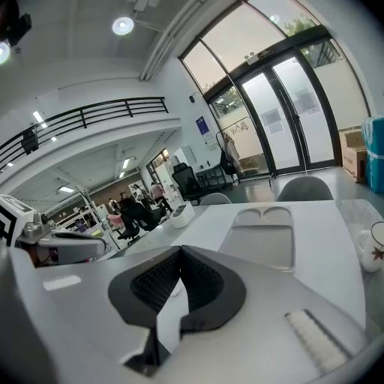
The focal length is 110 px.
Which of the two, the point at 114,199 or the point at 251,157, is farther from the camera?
the point at 114,199

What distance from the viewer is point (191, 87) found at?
2.405m

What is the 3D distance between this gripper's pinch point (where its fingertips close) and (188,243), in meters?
0.449

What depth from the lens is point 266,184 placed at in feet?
7.450

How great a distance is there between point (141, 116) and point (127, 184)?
139.24 inches

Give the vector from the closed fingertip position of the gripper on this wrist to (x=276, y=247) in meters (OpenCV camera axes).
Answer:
(0.217, 0.080, 0.115)

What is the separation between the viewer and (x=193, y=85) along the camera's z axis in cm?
242.1

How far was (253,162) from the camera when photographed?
262.3 cm

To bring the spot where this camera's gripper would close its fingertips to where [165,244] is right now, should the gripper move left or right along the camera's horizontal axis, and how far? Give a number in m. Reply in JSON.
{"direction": "left", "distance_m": 0.123}

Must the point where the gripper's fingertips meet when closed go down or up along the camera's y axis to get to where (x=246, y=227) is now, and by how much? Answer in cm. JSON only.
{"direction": "down", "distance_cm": 6.1}

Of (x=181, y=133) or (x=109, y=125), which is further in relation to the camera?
(x=181, y=133)

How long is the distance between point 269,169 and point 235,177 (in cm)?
90.4

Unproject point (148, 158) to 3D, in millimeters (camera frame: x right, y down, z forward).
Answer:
(-2032, -1592, 5002)

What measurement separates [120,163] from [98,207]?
248.7 centimetres

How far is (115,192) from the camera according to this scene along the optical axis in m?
4.751

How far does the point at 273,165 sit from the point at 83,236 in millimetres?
3105

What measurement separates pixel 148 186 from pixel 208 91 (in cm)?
444.7

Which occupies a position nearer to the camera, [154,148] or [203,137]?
[203,137]

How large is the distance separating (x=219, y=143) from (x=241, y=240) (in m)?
2.869

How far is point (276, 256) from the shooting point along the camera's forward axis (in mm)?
201

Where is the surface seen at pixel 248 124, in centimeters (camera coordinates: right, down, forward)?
(129.7, -151.3, 220.2)

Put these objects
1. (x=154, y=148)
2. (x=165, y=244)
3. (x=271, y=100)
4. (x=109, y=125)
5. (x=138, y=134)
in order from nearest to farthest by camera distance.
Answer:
1. (x=165, y=244)
2. (x=271, y=100)
3. (x=109, y=125)
4. (x=138, y=134)
5. (x=154, y=148)

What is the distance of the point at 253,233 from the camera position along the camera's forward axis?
0.300 meters

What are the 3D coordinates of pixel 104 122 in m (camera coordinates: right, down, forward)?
(-2.148, -1.744, 2.073)

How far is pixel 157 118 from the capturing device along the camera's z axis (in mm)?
2710

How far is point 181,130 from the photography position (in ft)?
11.135

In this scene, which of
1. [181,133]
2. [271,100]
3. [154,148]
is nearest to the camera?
[271,100]
